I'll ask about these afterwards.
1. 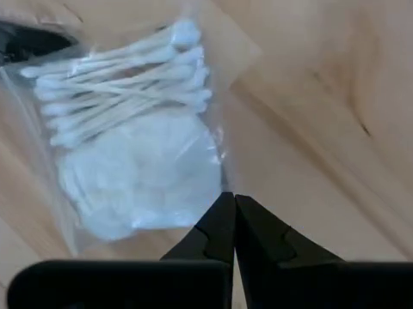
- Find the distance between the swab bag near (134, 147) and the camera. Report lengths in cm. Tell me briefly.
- Looks like 13.0cm.
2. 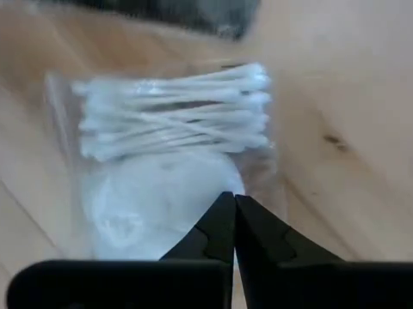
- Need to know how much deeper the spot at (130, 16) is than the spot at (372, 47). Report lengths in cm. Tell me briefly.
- The spot at (130, 16) sits 2.1cm further back.
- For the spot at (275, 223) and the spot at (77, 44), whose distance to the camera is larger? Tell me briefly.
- The more distant is the spot at (77, 44).
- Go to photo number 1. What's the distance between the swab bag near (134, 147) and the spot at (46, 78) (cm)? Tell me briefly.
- Somewhere around 5.8cm.
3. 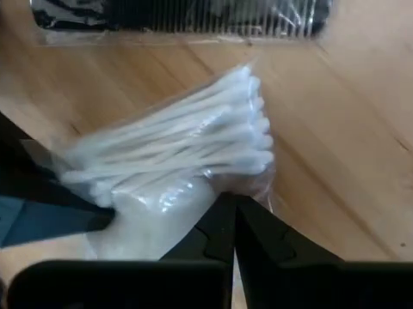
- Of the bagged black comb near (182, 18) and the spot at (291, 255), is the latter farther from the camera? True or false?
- false
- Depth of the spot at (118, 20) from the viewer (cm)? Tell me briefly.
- Its depth is about 11.1cm.
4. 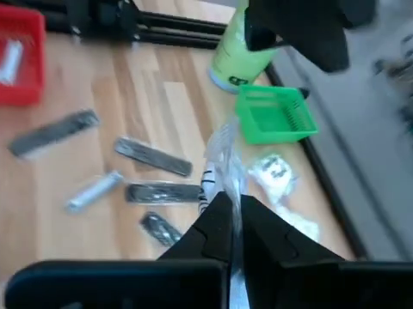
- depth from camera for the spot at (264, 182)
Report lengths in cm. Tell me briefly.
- Maybe 48.3cm.
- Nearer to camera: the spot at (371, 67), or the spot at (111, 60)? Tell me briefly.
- Looks like the spot at (111, 60).
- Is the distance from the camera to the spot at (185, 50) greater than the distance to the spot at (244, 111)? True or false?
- true
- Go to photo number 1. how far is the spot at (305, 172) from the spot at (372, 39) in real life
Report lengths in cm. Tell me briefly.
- 5.6cm or so.
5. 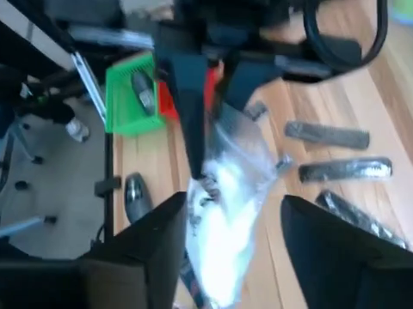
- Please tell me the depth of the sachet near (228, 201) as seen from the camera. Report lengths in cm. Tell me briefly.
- I'd say 14.6cm.
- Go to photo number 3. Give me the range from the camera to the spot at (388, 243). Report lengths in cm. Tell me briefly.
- Looks like 8.9cm.
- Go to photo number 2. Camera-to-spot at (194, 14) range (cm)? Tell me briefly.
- Depth: 11.1cm.
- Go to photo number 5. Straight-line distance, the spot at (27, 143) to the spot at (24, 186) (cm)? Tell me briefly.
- Looks like 32.8cm.
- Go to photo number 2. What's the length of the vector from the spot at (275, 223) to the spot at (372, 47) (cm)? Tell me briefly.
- approx 7.3cm
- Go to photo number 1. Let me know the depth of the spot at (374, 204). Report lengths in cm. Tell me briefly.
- It's 11.4cm away.
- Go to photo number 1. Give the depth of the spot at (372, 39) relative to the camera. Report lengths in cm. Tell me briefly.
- The spot at (372, 39) sits about 10.1cm away.
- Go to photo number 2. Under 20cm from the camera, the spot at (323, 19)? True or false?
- true
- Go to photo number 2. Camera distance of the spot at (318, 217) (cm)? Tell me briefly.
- 11.4cm, roughly.
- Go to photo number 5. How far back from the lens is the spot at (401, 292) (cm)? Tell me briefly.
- Roughly 4.8cm from the viewpoint.
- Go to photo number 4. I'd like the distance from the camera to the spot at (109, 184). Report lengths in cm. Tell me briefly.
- Around 40.0cm.
